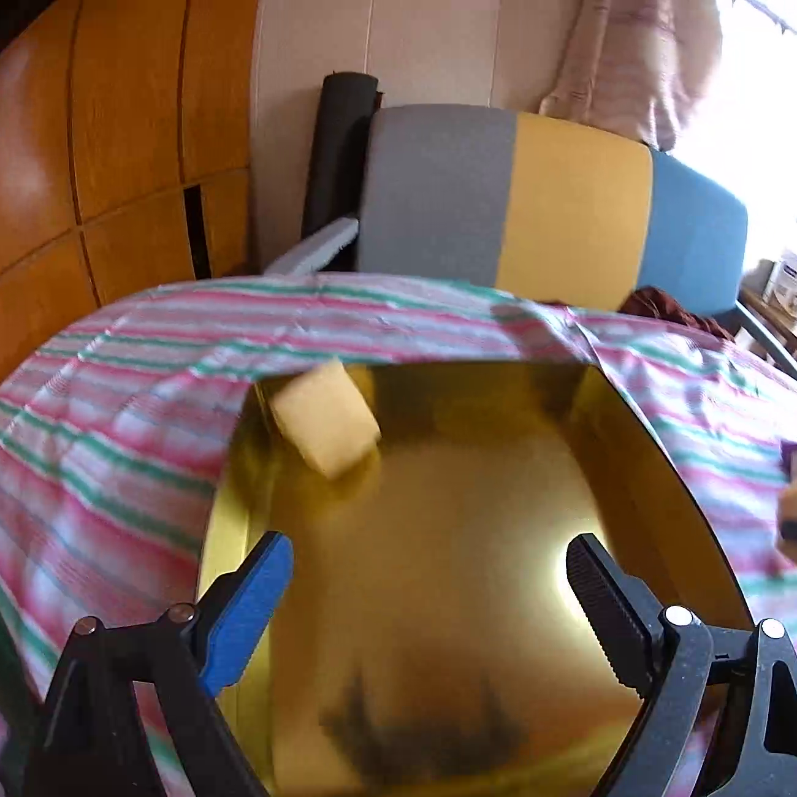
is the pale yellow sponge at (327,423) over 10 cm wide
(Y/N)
N
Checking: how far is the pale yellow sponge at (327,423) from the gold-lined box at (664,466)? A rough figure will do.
22 cm
